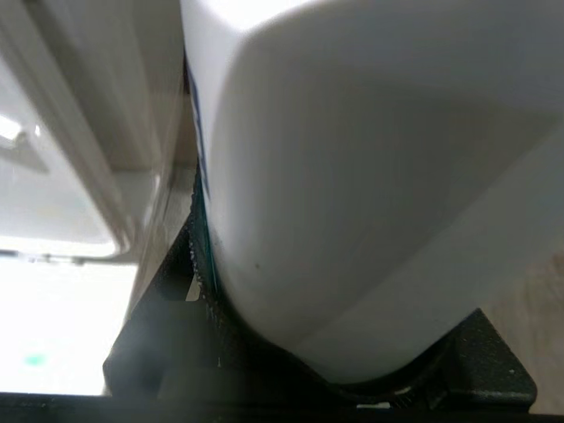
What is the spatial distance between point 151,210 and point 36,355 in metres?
0.156

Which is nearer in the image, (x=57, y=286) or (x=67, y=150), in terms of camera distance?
(x=67, y=150)

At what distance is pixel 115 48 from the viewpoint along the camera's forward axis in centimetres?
22.8

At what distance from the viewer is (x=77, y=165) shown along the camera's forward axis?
0.222 meters

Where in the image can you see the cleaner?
[385,175]

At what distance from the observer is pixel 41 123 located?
0.190m

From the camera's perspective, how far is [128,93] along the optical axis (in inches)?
10.21

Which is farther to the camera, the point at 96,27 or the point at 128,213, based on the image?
the point at 128,213

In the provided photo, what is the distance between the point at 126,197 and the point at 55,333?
0.434ft

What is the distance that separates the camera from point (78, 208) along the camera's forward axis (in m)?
0.261

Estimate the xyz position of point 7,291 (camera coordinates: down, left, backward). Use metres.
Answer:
(0.070, 0.241, -0.318)

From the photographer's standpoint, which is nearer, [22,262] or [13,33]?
[13,33]

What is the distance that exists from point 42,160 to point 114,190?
2.44 inches

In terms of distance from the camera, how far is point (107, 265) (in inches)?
13.50

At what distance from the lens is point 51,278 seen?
330 mm

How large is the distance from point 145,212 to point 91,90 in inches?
5.68

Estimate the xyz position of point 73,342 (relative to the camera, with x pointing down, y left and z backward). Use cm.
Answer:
(11.3, 18.0, -31.6)

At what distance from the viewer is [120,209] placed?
28.8 cm
